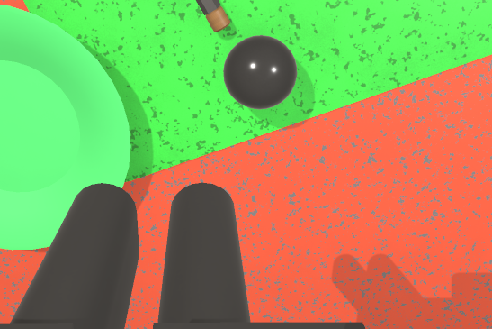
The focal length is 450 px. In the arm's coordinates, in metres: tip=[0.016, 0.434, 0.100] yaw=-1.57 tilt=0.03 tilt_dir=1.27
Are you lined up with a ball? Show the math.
Ball: pixel (260, 72)
Spot straight below the gripper: (190, 62)
Error right in the picture ≈ 0.037 m
Error up in the picture ≈ 0.004 m
Picture right, in the arm's axes = (cos(yaw), sin(yaw)) = (cos(-1.57), sin(-1.57)) = (0.001, -1.000)
Picture up, in the arm's axes = (-sin(yaw), cos(yaw)) = (1.000, 0.001)
Move = error right * picture right + error up * picture up = 0.037 * (0.001, -1.000) + 0.004 * (1.000, 0.001) = (0.004, -0.037) m
Goal = tip + move = (0.016, 0.434) + (0.004, -0.037) = (0.020, 0.397) m
Distance to move = sqrt(0.004^2 + (-0.037)^2) = 0.037 m
Lined up (within 0.02 m)? 0.037 >= 0.02, so no
